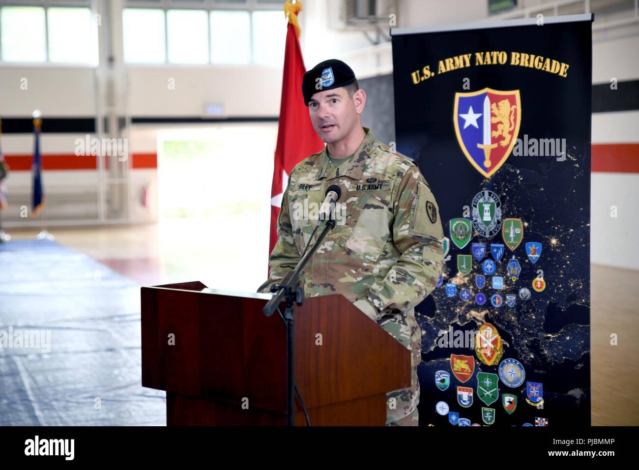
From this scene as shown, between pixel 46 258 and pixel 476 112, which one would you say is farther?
pixel 46 258

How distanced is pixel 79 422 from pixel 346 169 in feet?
8.69

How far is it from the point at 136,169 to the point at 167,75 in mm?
2199

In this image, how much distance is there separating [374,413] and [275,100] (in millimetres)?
15564

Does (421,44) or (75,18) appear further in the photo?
(75,18)

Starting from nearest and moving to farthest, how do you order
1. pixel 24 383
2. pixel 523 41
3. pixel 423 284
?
pixel 423 284, pixel 523 41, pixel 24 383

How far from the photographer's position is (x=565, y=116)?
3221mm

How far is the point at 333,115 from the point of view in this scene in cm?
222

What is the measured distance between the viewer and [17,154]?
15.8m

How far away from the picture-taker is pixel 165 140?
1744 centimetres

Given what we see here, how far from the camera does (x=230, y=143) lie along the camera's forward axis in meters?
19.2

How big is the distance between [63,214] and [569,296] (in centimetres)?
1457

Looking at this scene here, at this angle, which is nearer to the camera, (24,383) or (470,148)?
(470,148)

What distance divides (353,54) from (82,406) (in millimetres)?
11420

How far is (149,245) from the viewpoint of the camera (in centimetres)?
1289

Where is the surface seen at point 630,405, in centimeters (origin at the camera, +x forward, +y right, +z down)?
(419, 176, 97)

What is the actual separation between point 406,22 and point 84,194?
26.1 ft

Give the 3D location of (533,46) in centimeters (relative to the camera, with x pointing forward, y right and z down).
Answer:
(324, 93, -82)

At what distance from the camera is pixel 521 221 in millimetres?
3299

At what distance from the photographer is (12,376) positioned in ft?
16.9

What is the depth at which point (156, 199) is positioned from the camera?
16859 mm

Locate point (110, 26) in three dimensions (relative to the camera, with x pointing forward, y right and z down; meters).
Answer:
(15.99, -4.50, -4.49)

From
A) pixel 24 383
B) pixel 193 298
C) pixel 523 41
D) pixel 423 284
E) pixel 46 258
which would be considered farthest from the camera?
pixel 46 258
